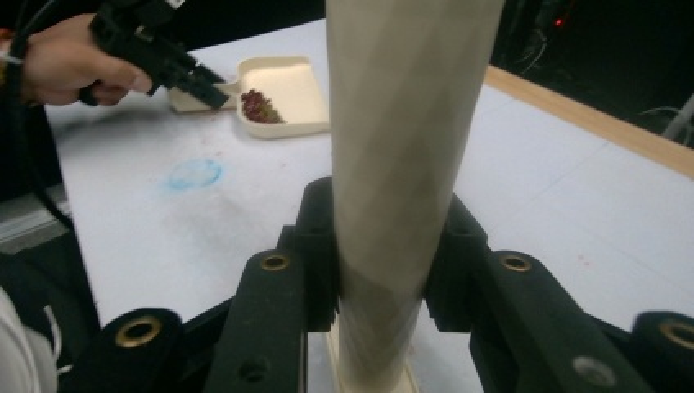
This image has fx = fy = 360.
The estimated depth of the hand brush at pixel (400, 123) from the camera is 0.054 meters.
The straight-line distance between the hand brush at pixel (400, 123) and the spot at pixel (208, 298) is 0.237 meters.
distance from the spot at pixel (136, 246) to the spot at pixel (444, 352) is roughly 0.242 meters
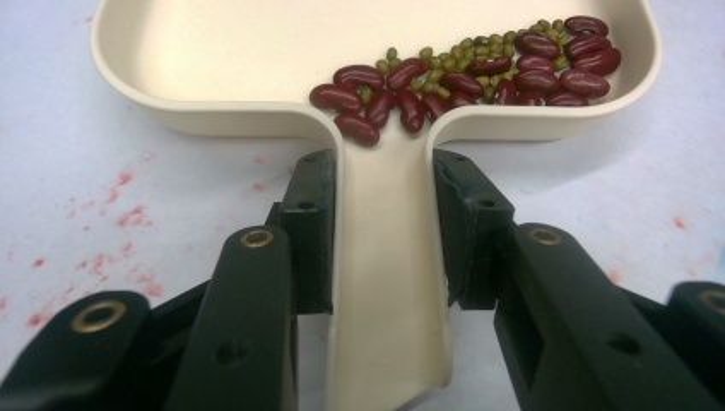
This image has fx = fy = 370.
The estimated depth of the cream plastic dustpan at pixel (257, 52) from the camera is 0.125 meters.
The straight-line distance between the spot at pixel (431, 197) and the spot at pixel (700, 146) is 0.102 meters.
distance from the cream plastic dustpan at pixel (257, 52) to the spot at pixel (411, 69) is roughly 0.053 meters
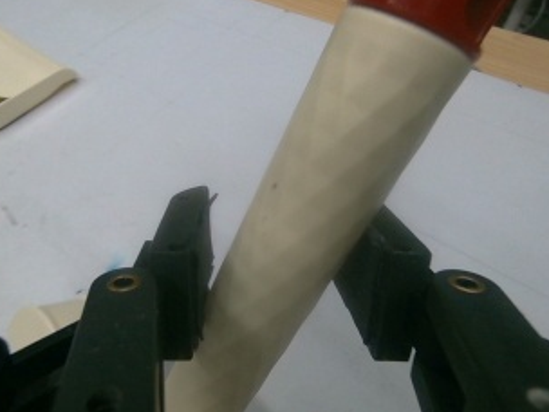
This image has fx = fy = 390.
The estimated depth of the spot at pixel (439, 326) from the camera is 0.067 meters.
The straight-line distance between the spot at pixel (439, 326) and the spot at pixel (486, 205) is 0.190 meters.
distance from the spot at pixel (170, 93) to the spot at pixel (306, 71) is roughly 0.107 meters
